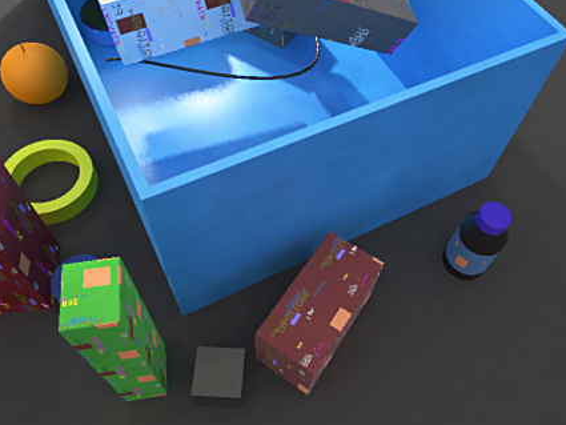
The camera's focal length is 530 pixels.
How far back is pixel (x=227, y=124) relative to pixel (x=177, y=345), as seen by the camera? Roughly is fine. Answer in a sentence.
Pixel (x=227, y=124) sits deeper in the scene than pixel (x=177, y=345), by 0.15 m.

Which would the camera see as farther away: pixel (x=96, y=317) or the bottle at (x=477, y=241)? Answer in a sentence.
In terms of distance to the camera, between pixel (x=96, y=317) and the bottle at (x=477, y=241) the larger belongs to the bottle at (x=477, y=241).

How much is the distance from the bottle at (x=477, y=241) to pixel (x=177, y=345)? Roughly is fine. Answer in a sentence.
Measured in 3D, the distance from the bottle at (x=477, y=241) to pixel (x=177, y=345) is 0.31 m.

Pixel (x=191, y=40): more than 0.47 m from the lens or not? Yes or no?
Yes

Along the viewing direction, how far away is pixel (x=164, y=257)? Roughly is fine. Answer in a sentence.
Pixel (x=164, y=257) sits 0.44 m from the camera.

